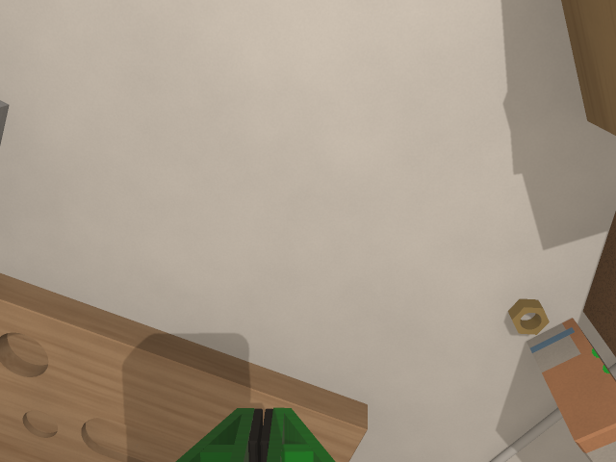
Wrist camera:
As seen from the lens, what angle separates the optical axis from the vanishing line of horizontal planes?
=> 65 degrees
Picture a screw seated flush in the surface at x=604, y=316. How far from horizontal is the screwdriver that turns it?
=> 0 degrees
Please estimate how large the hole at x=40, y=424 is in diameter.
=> 1.8 cm
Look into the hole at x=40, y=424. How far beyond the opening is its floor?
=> 0.3 cm
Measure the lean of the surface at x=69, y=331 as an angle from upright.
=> 89 degrees
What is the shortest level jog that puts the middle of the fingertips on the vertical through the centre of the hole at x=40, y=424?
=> 15.4 cm
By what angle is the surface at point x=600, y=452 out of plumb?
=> 90 degrees
